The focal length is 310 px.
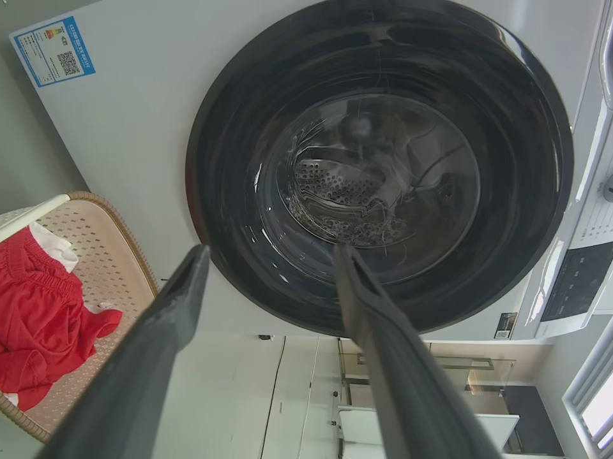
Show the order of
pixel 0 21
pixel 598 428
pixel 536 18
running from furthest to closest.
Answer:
1. pixel 598 428
2. pixel 0 21
3. pixel 536 18

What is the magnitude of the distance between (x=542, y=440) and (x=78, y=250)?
412.3 centimetres

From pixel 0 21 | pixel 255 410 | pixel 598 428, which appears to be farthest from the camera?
pixel 598 428

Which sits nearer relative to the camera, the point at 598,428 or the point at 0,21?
the point at 0,21

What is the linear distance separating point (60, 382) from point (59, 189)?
30.8cm

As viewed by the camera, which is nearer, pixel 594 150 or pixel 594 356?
pixel 594 150

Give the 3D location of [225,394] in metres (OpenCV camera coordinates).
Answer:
(-0.281, 0.581, 1.028)

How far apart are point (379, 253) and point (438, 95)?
0.796ft

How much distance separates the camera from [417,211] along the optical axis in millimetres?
473

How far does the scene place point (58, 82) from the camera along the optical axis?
0.396m

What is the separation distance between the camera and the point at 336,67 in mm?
355

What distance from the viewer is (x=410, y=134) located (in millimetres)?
421

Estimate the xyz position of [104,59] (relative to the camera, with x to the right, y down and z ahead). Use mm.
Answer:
(-261, -223, 378)

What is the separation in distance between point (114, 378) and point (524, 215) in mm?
463

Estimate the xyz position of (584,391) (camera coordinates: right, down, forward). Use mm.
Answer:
(2446, 1424, 2798)

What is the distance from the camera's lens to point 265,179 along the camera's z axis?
1.494 feet

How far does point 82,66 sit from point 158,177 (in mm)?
173

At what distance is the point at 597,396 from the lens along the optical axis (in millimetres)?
2635

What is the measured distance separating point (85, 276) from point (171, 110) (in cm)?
29.3

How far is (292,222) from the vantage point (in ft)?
1.679

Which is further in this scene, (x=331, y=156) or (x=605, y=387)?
(x=605, y=387)

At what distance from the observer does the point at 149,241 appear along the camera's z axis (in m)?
0.525

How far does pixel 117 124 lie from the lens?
0.420 meters
